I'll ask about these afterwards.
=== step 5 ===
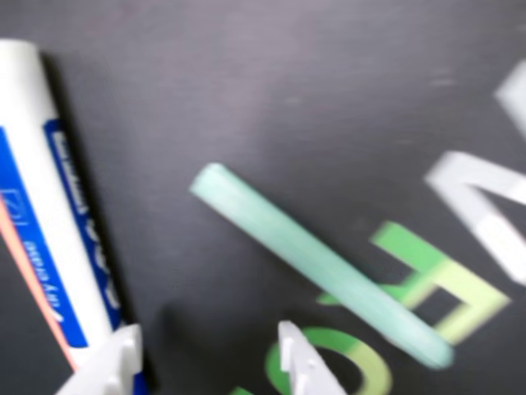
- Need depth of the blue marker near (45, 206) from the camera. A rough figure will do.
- roughly 7 cm
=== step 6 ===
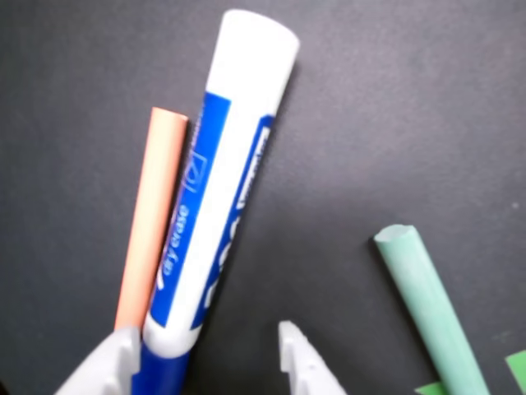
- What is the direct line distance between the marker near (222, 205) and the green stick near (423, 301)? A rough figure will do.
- roughly 5 cm
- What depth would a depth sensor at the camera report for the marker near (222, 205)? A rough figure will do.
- roughly 7 cm
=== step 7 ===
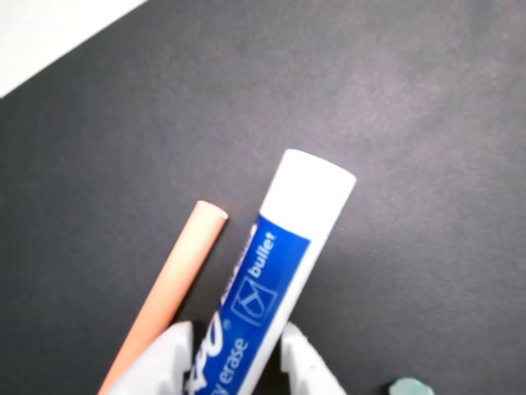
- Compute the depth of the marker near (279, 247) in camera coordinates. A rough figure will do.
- roughly 6 cm
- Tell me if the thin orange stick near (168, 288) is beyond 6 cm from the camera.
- yes
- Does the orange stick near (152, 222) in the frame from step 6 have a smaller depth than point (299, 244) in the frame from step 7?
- no
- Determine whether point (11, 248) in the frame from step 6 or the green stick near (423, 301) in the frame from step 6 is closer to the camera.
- the green stick near (423, 301) in the frame from step 6
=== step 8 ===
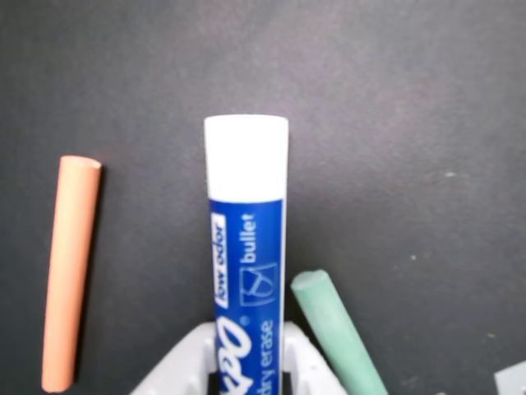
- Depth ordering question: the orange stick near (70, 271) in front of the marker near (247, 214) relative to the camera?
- no
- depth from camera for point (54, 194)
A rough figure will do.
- roughly 9 cm
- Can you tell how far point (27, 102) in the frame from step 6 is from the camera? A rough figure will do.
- roughly 10 cm
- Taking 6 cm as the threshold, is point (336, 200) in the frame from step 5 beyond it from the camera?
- yes
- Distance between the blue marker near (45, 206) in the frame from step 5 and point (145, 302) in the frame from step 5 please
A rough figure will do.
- roughly 5 cm
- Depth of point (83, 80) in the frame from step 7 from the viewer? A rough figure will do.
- roughly 9 cm
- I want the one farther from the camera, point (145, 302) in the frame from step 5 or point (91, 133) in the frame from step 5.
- point (145, 302) in the frame from step 5
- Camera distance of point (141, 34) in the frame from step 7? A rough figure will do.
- roughly 9 cm
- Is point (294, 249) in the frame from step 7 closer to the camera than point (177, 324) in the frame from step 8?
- yes
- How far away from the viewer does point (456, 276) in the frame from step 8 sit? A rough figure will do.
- roughly 7 cm
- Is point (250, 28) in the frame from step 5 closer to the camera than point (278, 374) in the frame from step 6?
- yes
